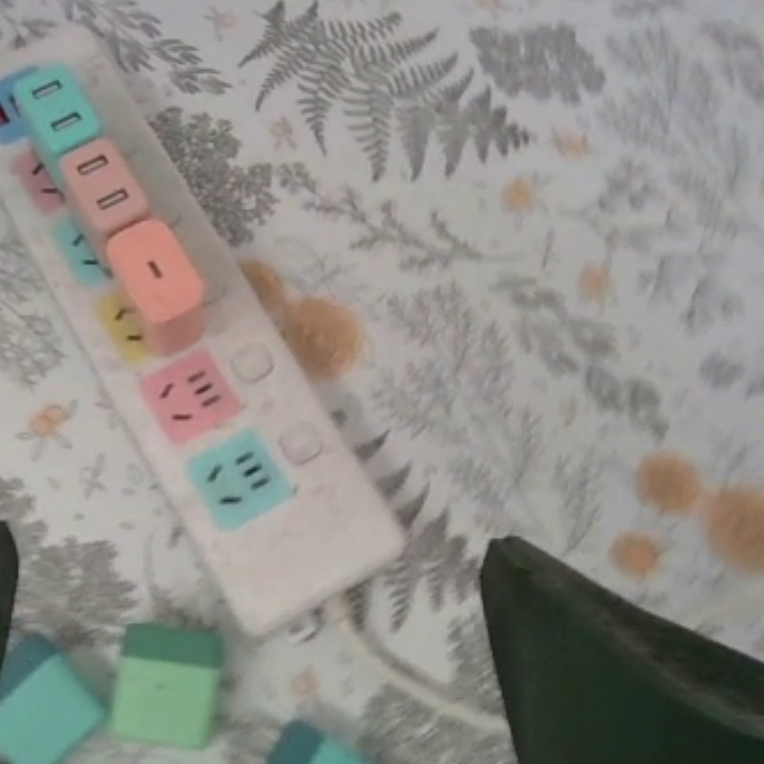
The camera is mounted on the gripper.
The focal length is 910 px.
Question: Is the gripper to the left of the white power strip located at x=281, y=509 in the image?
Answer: yes

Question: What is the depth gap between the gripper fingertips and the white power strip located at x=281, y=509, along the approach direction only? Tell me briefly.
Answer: The white power strip located at x=281, y=509: 139 mm.

